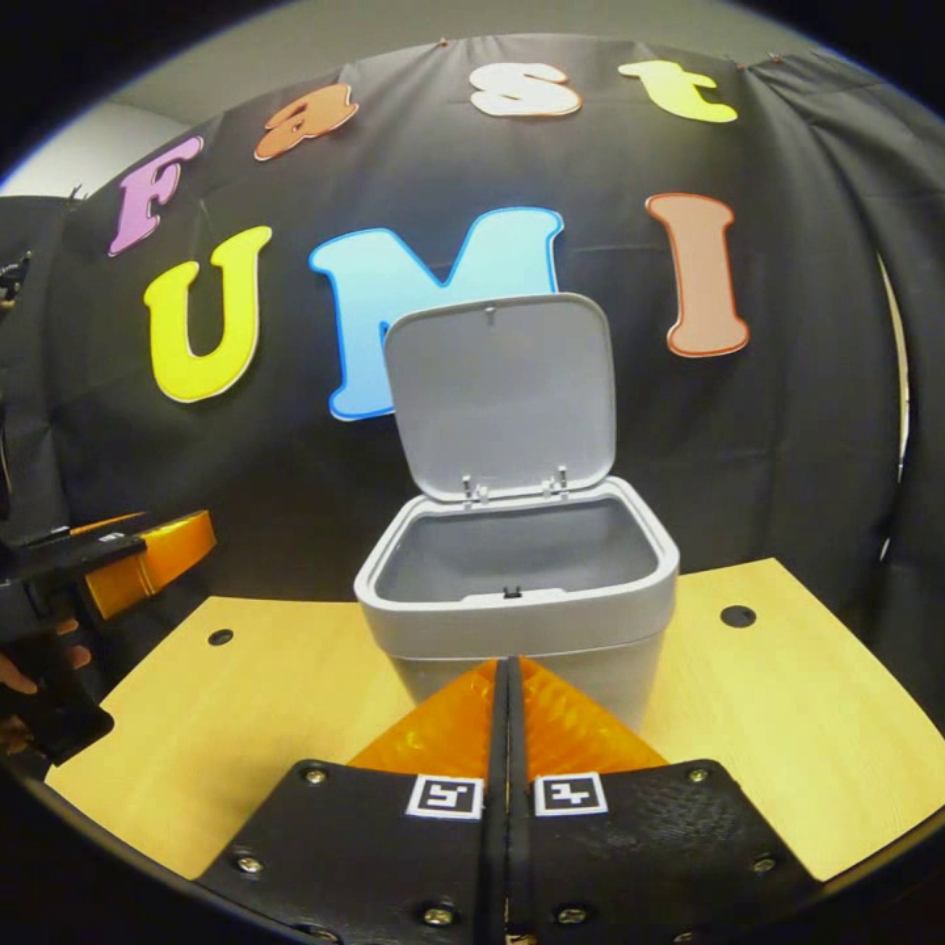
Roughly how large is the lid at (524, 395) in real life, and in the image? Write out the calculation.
Actual size ≈ 18.6 cm
Edge pixels: (395, 411), (614, 384)
Size in pixels = √((614 - 395)² + (411 - 384)²) = 221 px
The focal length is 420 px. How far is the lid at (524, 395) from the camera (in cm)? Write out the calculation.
Distance = focal length × actual size / size in pixels = 420 × 18.6 / 221 = 35.3 cm
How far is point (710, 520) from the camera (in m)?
0.601
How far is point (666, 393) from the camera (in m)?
0.539
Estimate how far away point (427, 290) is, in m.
0.475
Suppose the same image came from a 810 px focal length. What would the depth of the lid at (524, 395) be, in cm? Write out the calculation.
Distance = focal length × actual size / size in pixels = 810 × 18.6 / 221 = 68.2 cm
